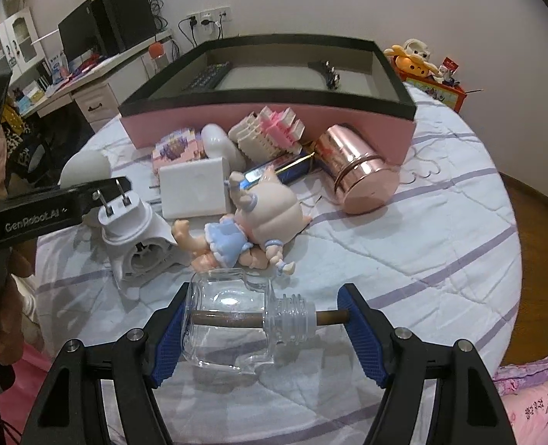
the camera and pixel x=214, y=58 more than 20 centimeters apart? Yes.
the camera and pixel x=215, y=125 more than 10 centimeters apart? Yes.
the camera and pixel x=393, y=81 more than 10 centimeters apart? Yes.
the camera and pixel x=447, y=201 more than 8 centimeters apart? Yes.
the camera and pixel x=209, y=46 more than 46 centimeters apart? No.
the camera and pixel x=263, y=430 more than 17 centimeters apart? No.
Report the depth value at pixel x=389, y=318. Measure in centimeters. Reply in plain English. That's 11.7 centimeters.
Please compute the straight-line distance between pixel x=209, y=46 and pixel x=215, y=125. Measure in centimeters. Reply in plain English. Roughly 26.4 centimeters.
